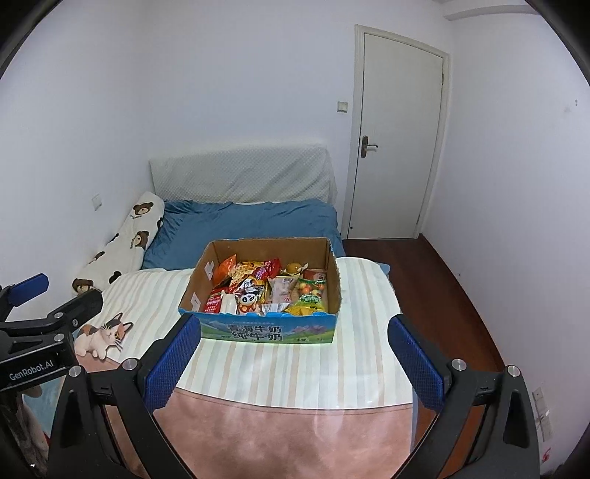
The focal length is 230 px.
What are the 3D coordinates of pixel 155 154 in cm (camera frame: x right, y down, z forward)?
(-116.5, -80.2, 154.7)

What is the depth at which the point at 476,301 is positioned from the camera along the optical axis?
1.350m

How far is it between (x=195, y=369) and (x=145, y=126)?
1.887m

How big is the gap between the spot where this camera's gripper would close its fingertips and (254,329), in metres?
0.354

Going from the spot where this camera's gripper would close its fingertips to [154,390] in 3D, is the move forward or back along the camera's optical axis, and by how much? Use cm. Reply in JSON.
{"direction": "back", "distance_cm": 7.0}

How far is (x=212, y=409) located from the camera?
35.6cm

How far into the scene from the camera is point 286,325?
17.02 inches

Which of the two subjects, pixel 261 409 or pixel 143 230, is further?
pixel 143 230

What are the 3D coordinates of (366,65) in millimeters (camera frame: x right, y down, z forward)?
(523, -1305, 1159)

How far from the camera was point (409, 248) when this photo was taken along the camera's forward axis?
2.039 metres

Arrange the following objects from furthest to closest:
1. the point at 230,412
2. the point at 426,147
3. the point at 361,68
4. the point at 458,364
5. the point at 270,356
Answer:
the point at 426,147, the point at 361,68, the point at 270,356, the point at 230,412, the point at 458,364

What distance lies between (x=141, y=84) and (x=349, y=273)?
2007 millimetres

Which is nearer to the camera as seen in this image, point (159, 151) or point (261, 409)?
point (261, 409)

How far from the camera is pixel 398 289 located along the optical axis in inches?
63.84

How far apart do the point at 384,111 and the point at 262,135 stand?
37.16 inches

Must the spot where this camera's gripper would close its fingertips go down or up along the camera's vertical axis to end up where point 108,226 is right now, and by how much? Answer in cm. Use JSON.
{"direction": "up", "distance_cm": 18.8}

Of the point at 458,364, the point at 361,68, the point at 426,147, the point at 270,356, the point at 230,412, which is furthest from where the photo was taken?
the point at 426,147

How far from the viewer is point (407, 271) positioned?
178.1 centimetres

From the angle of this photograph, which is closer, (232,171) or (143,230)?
(143,230)

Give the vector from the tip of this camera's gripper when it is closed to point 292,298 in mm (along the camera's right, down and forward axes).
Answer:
(-1, 83, 413)

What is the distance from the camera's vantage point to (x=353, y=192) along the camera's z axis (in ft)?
6.011

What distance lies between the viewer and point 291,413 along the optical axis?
354 millimetres

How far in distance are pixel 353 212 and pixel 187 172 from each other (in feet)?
4.781

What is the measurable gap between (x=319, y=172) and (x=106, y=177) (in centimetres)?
158.9

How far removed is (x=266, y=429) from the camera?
1.076 feet

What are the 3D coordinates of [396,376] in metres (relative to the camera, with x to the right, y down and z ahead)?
(0.220, 0.269, 0.393)

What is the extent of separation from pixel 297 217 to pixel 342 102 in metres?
0.926
